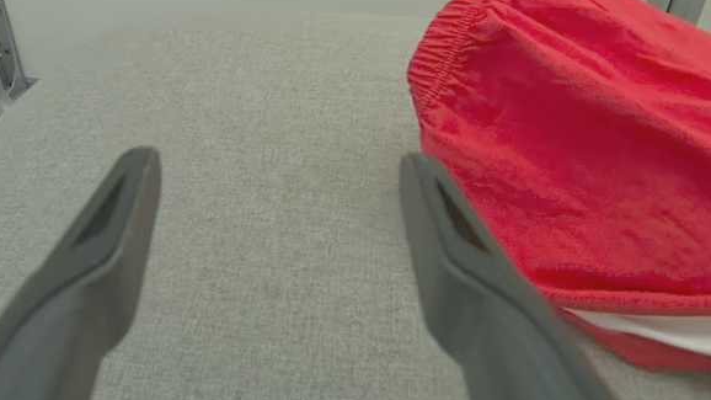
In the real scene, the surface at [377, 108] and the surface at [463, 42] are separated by 12 cm, point to point.
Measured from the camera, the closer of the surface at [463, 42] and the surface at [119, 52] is the surface at [463, 42].
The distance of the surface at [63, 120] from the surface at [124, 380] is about 21 cm.
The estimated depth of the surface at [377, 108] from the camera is 37 cm.
